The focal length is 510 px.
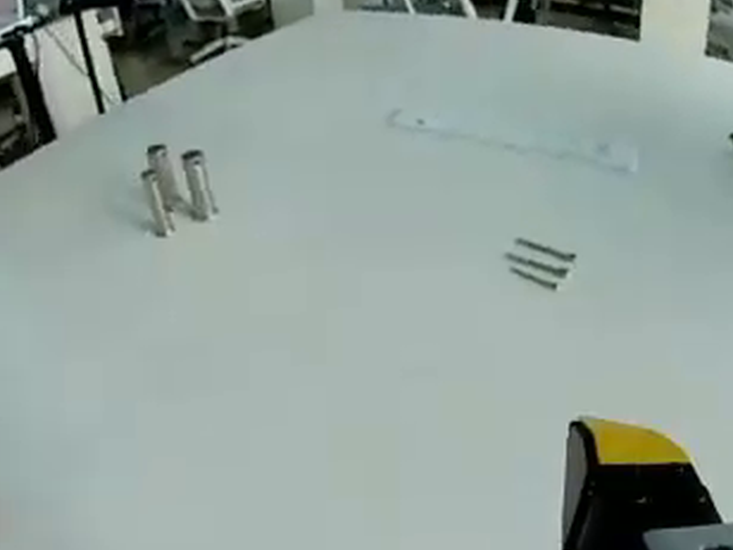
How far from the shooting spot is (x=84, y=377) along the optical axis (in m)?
0.296

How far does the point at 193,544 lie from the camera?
0.718ft

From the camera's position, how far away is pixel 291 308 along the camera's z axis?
0.352m

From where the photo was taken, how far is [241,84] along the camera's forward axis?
2.381 feet

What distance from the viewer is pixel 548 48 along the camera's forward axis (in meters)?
0.819

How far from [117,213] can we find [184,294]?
0.158 meters

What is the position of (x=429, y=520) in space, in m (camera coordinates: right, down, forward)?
(0.037, 0.123, 0.233)

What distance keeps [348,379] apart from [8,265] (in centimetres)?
33.9

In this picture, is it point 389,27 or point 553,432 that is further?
point 389,27

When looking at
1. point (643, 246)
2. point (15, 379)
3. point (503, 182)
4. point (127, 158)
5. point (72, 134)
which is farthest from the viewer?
point (72, 134)

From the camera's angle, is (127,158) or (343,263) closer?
(343,263)

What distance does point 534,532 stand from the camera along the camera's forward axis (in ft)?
0.733

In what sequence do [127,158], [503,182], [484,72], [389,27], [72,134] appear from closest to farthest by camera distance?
[503,182], [127,158], [72,134], [484,72], [389,27]

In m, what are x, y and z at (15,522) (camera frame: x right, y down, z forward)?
(-0.183, 0.150, 0.208)

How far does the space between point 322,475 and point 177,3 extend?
174.77 inches

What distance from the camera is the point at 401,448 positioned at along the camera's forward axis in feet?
0.876

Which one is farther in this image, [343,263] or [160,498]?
[343,263]

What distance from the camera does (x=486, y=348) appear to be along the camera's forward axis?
31.9 centimetres

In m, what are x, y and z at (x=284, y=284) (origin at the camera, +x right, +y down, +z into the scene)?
(-0.060, 0.007, 0.370)

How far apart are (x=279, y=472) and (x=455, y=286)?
181 millimetres

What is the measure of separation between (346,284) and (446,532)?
0.643ft

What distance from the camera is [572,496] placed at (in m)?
0.093

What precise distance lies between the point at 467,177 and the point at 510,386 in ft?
0.801
